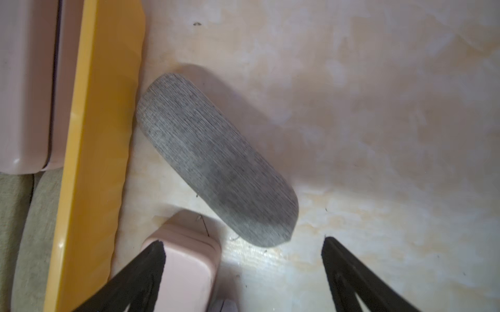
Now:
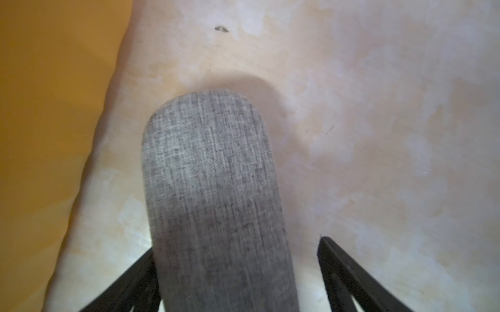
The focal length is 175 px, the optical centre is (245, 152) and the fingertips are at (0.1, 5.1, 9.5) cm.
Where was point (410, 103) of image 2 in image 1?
[324, 40]
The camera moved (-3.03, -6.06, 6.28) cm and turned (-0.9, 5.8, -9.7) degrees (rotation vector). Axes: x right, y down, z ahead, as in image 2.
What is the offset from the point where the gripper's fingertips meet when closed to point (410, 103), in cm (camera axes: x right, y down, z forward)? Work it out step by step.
Match in image 1: (324, 40)
Lens distortion: small
Without the rotation = (324, 40) rotated by (0.9, -5.8, 9.7) degrees = (321, 54)
Parallax in x = 321 - 410 = -89 px
Pixels from centre = 321 - 245 = 76 px
Depth = (focal length * move right - pixels from centre * move ahead) / parallax = (175 * (-3.03) - 76 * 6.28) / (-89) = (-530.25 - 477.28) / (-89) = -1007.53 / (-89) = 11.3 cm
Right of the camera ~ 10.7 cm
Down from the camera ~ -2.9 cm
Offset = (right, down, depth) - fingertips = (10.7, -2.9, 11.3) - (0.1, 5.1, 9.5) = (10.6, -8.0, 1.8) cm
Between the fingers? no
